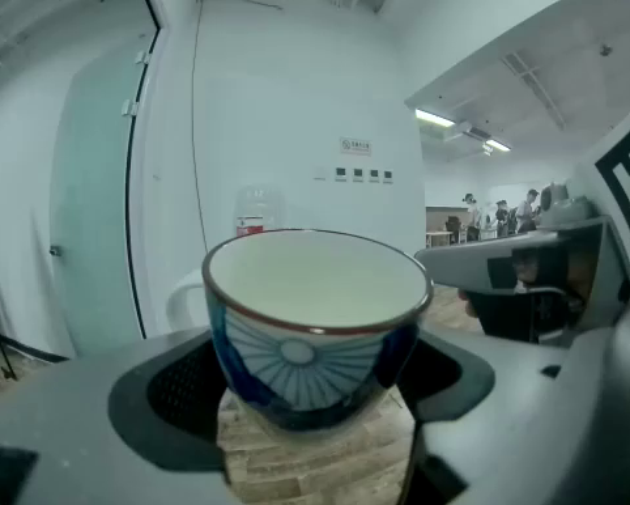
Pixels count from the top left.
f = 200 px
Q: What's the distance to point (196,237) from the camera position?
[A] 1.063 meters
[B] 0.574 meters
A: [A] 1.063 meters
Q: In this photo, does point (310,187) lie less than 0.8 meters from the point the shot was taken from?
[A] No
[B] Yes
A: [A] No
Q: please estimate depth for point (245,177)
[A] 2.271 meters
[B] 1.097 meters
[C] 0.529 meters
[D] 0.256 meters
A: [B] 1.097 meters
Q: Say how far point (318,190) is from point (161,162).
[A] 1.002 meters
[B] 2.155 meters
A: [A] 1.002 meters
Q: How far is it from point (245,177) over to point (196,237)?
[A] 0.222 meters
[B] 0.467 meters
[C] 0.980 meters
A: [B] 0.467 meters
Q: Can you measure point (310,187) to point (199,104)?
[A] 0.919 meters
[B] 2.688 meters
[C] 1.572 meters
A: [A] 0.919 meters
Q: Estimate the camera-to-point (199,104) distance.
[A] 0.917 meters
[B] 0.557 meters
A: [A] 0.917 meters
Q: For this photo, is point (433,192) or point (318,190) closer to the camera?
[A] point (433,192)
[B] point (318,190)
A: [B] point (318,190)
